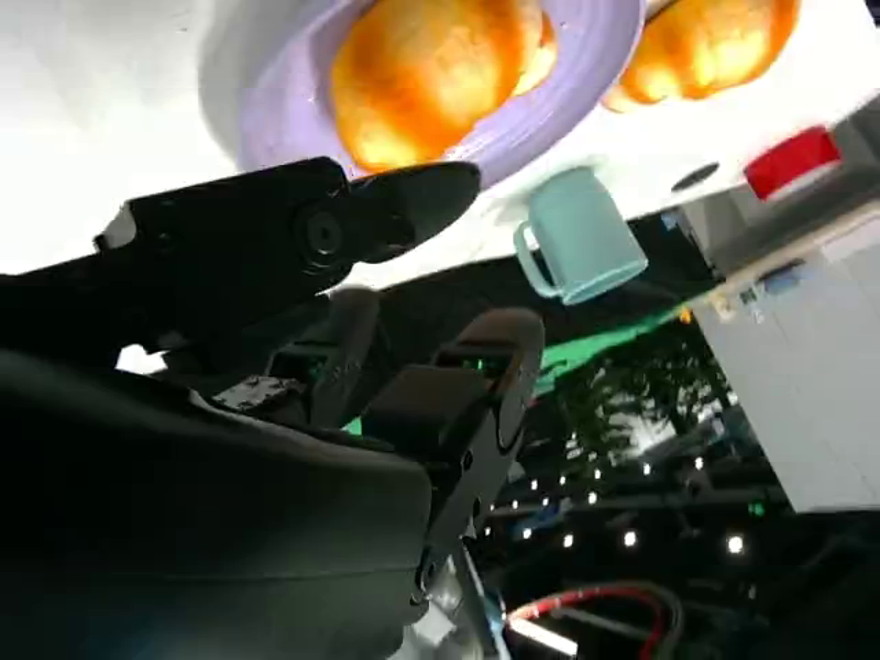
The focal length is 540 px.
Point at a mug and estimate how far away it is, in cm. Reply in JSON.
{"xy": [591, 250], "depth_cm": 43.3}
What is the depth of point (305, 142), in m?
0.261
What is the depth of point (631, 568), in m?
4.079
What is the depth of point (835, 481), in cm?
231.3
